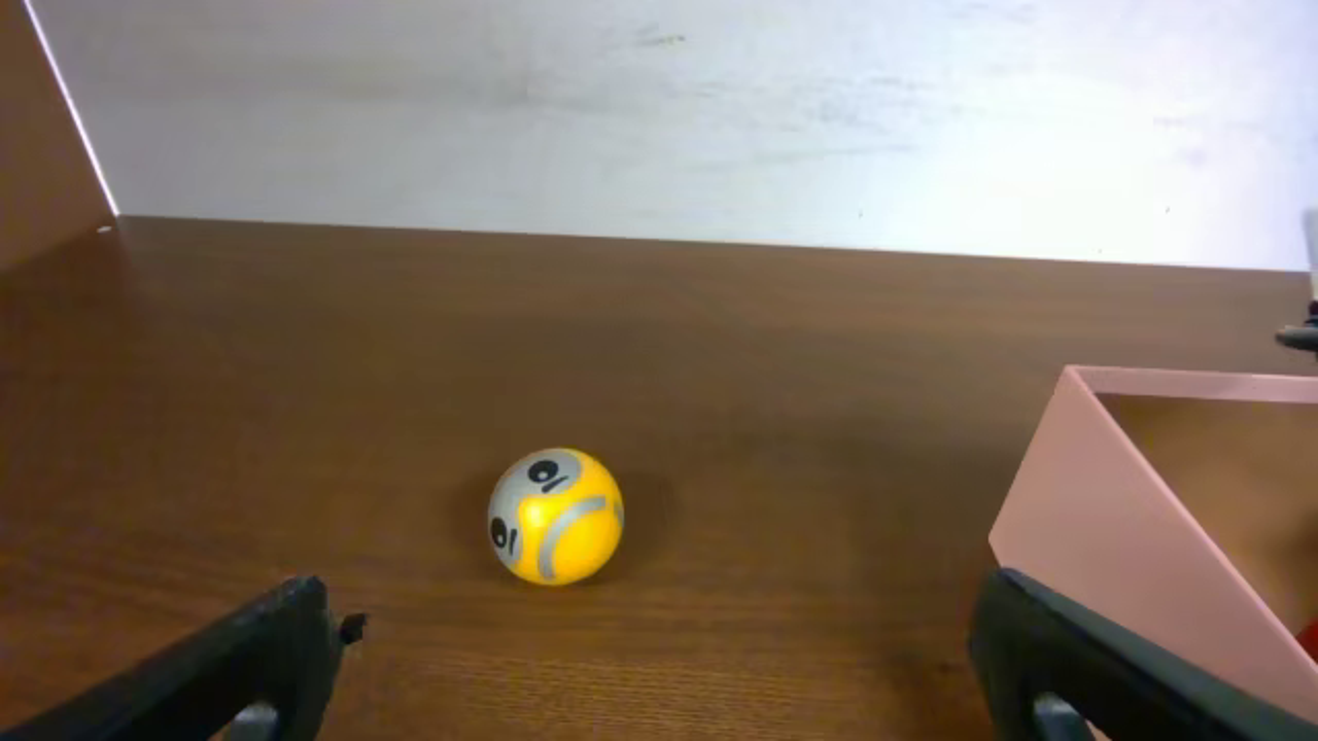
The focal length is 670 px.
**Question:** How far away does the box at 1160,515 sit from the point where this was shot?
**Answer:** about 213 millimetres

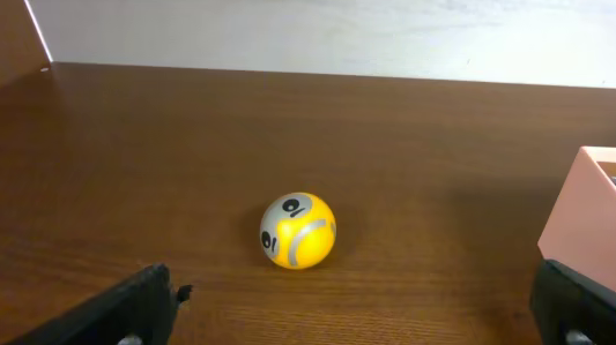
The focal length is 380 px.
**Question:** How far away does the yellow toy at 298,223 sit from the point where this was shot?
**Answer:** about 274 millimetres

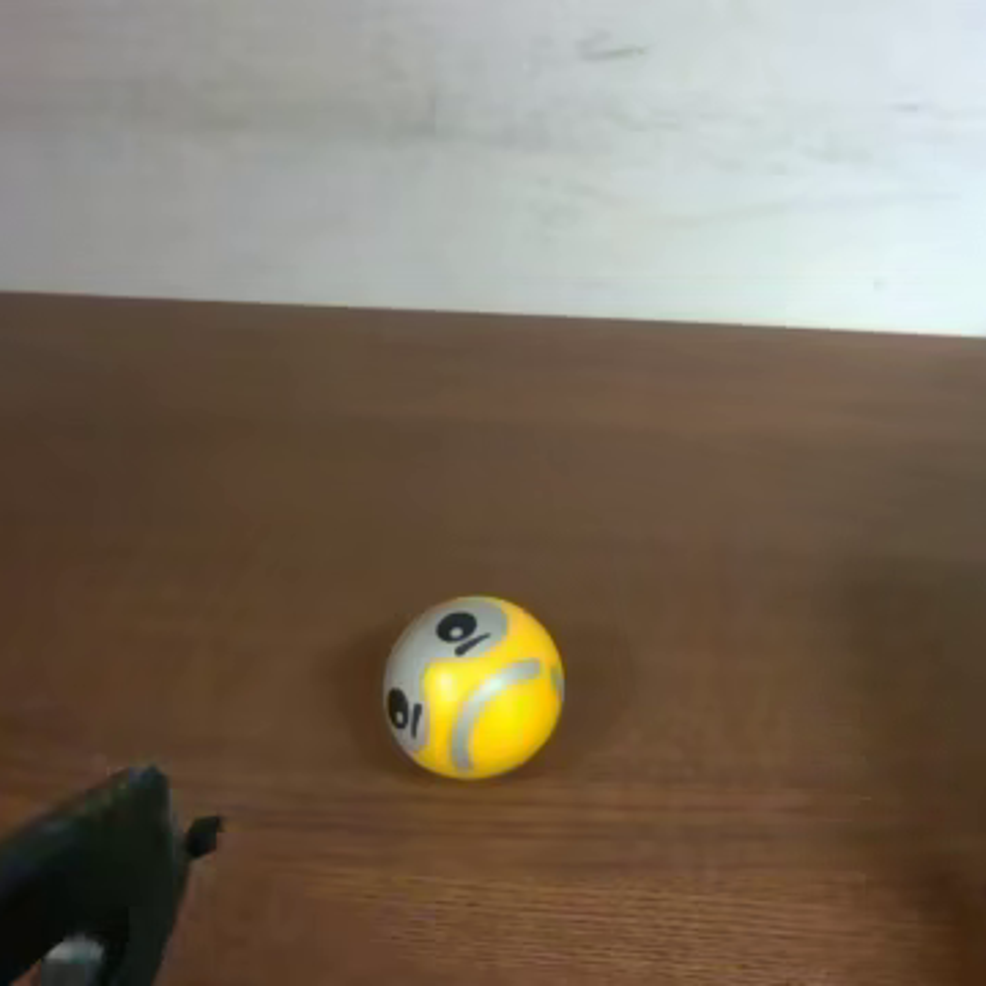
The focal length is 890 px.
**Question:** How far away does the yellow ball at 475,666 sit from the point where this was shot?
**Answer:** about 274 millimetres

